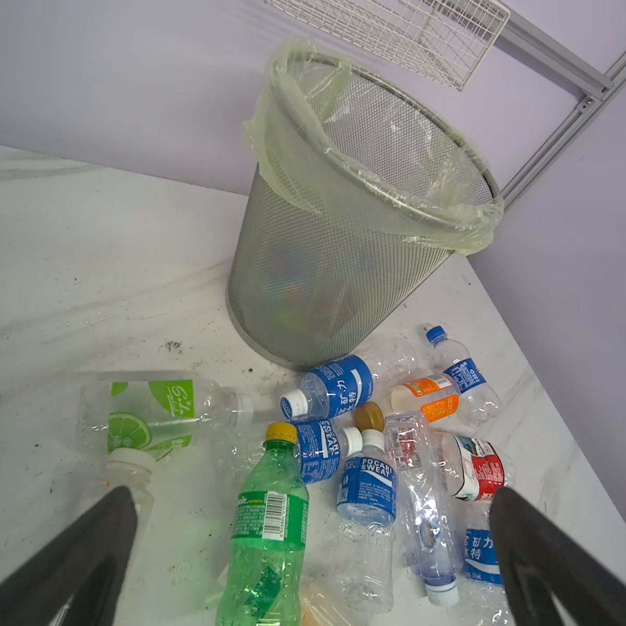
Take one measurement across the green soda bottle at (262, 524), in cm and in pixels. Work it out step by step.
Physical span ≈ 5.8 cm
Edge pixels: (234, 523), (306, 527)
Apparent span = √((306 - 234)² + (527 - 523)²) = 72 px
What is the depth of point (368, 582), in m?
0.343
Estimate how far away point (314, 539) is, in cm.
37.6
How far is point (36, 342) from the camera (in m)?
0.373
